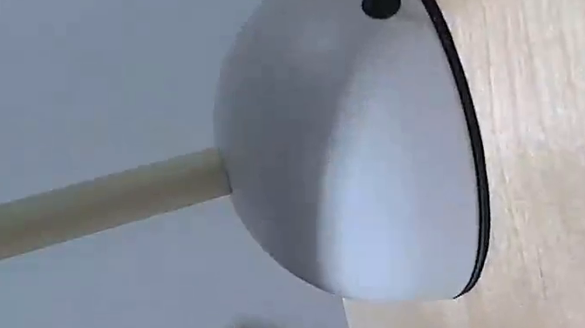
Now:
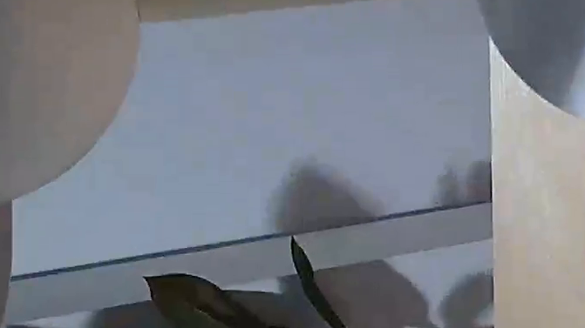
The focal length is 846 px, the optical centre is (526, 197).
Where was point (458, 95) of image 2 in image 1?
hidden
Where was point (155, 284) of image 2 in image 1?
out of view
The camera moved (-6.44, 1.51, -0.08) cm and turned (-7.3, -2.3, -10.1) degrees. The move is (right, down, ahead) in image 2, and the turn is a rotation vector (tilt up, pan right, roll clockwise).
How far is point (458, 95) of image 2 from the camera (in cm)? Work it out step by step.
Match in image 1: hidden, so can't triangulate
Estimated depth ≈ 162.6 cm
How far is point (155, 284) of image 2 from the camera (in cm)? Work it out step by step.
Match in image 1: out of view, so can't triangulate
Estimated depth ≈ 118.4 cm
